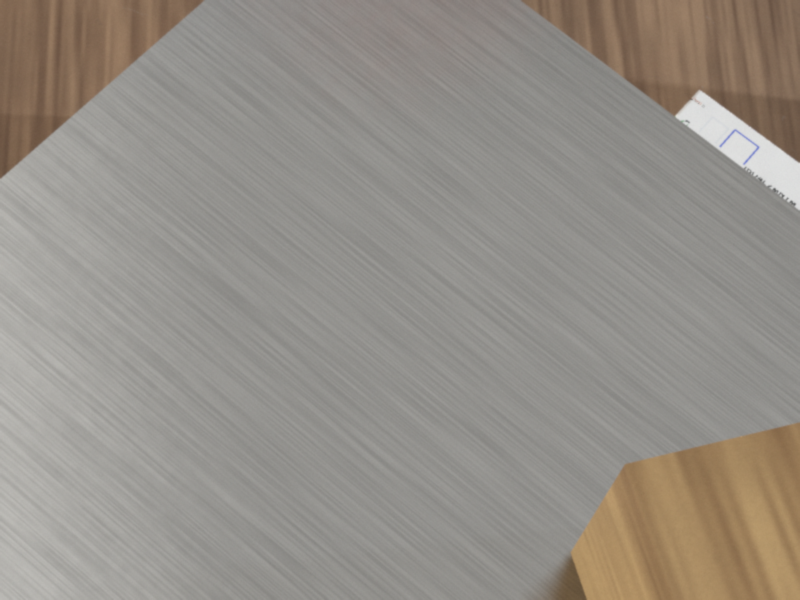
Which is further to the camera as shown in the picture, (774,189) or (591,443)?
(774,189)

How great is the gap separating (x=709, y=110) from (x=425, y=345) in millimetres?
240

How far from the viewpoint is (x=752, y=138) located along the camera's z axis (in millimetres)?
627

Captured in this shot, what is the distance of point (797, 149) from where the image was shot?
0.776 meters

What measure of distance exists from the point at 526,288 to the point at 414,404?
37 millimetres

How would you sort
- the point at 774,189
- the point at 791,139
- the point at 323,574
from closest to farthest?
the point at 323,574 → the point at 774,189 → the point at 791,139

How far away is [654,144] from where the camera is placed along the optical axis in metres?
0.448

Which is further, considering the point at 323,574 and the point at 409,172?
the point at 409,172

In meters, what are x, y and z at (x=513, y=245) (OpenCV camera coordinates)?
(0.024, -0.012, 0.432)

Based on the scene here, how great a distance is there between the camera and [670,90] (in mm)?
780

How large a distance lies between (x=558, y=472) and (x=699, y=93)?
0.252 meters

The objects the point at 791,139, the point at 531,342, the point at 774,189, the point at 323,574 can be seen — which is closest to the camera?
the point at 323,574

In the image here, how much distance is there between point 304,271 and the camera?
422mm

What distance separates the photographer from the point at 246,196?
42.8 cm

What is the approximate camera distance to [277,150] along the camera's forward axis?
434 mm

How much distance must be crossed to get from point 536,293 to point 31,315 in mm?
105

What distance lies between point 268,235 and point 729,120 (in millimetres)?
246

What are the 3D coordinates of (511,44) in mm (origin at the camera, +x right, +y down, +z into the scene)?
(25, -57, 455)

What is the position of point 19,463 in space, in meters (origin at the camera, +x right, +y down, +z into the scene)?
(-0.074, 0.032, 0.395)

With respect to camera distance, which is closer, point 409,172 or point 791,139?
point 409,172

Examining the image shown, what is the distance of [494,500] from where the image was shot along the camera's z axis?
1.327 ft

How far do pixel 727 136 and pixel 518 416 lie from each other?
0.238 metres

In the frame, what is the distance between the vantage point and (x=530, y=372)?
419mm
